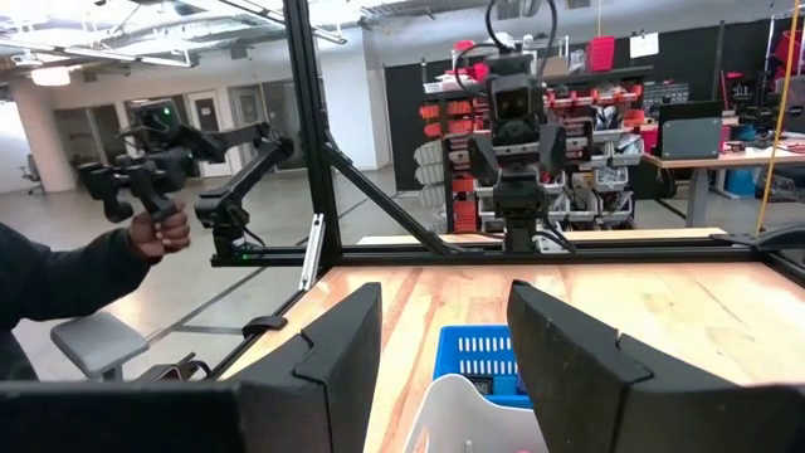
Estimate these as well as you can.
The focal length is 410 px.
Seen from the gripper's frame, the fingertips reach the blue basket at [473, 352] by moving 2.4 in right, 8.2 in down and 9.7 in forward.
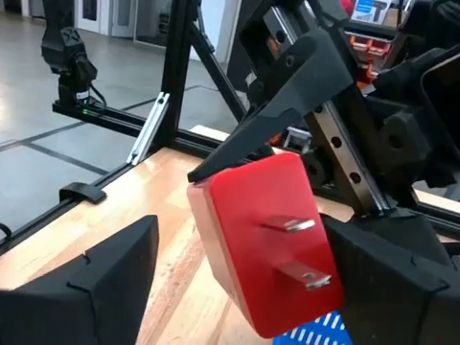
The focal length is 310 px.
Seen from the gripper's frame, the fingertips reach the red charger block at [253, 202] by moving 0.1 in right, 0.7 in up and 0.6 in back.
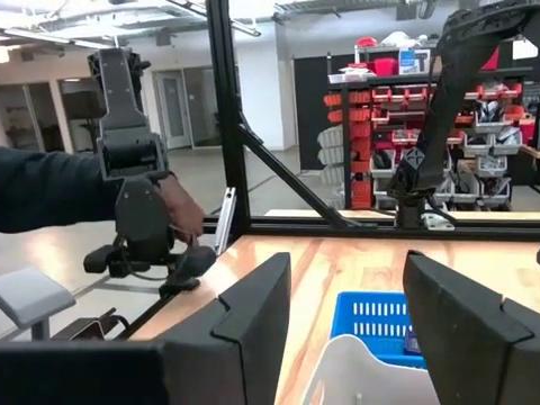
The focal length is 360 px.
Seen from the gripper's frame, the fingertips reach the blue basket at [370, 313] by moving 2.2 in right, 8.1 in down and 9.8 in forward.
